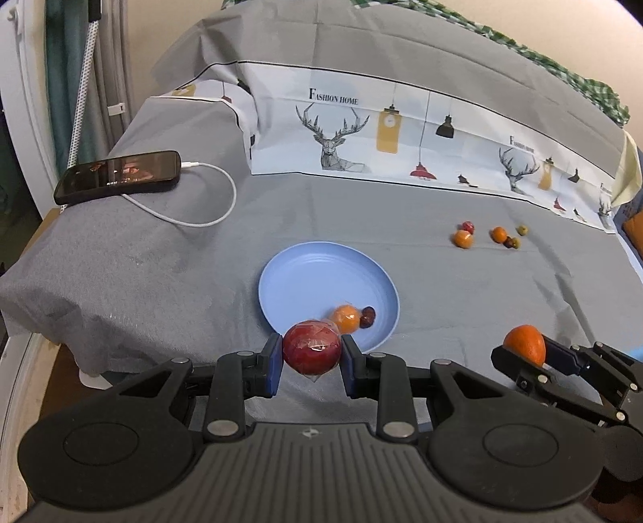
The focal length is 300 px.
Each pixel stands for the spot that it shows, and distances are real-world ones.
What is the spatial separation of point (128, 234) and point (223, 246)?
17.5cm

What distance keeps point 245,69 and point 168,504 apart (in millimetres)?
759

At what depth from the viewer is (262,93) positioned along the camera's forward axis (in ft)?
2.01

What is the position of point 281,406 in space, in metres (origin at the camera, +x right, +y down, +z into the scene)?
(-0.038, 0.162, 0.326)

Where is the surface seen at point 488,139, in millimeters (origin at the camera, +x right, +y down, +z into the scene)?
(525, -386, 721)

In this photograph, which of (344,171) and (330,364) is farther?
(344,171)

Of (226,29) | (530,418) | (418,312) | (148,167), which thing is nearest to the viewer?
(530,418)

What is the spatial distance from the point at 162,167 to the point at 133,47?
0.83 meters

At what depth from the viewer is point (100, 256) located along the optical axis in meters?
0.23

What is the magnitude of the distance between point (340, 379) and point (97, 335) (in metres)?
0.28

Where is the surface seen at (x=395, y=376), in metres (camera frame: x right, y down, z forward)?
(0.026, 0.034, 0.087)

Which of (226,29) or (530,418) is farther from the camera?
(226,29)

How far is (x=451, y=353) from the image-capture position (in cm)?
40.0

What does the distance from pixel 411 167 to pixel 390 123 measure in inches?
5.12

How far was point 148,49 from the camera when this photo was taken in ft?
2.21

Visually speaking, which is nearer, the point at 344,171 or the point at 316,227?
the point at 316,227

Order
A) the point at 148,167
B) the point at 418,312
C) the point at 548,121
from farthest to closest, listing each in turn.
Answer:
the point at 548,121, the point at 418,312, the point at 148,167

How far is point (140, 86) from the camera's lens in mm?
763

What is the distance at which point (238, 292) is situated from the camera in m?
0.39

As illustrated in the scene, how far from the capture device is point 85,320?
0.655ft

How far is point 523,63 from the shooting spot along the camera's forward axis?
577 mm

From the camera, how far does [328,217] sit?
56.9 cm

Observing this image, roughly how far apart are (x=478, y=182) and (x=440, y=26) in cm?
47.5
